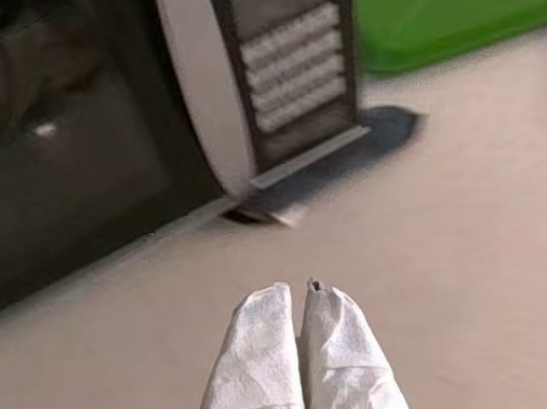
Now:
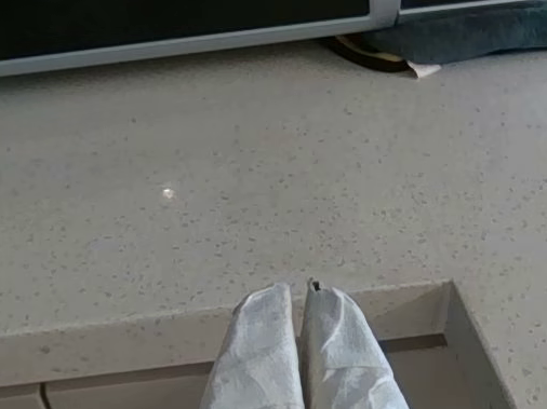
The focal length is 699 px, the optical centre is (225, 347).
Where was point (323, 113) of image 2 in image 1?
[222, 295]
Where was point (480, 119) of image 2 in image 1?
[349, 264]
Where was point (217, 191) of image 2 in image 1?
out of view
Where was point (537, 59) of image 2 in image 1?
[378, 169]
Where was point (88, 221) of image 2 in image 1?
out of view
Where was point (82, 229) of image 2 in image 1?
out of view
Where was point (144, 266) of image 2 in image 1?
out of view
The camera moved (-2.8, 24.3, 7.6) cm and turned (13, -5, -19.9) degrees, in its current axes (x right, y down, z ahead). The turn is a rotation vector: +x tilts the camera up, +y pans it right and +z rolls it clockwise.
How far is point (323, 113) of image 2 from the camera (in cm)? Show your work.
Match in image 1: (222, 295)
Lens distortion: small
With the camera's turn undone = (222, 295) rotated by (-13, 5, 19.9) degrees = (273, 464)
Shift in y = 464 − 113 = 351 px
Pixels from centre = 464 − 347 = 117 px
Depth = (focal length × move down − pixels from centre × move ahead) ÷ shift = (699 × 24.3 − 117 × 7.6) ÷ 351 = (16985.7 − 889.2) ÷ 351 = 16096.5 ÷ 351 = 45.9 cm
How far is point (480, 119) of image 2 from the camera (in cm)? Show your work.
Match in image 1: (349, 264)
Lens distortion: small
With the camera's turn undone = (349, 264) rotated by (-13, 5, 19.9) degrees = (407, 479)
Shift in y = 479 − 119 = 360 px
Pixels from centre = 479 − 347 = 132 px
Depth = (focal length × move down − pixels from centre × move ahead) ÷ shift = (699 × 24.3 − 132 × 7.6) ÷ 360 = (16985.7 − 1003.2) ÷ 360 = 15982.5 ÷ 360 = 44.4 cm
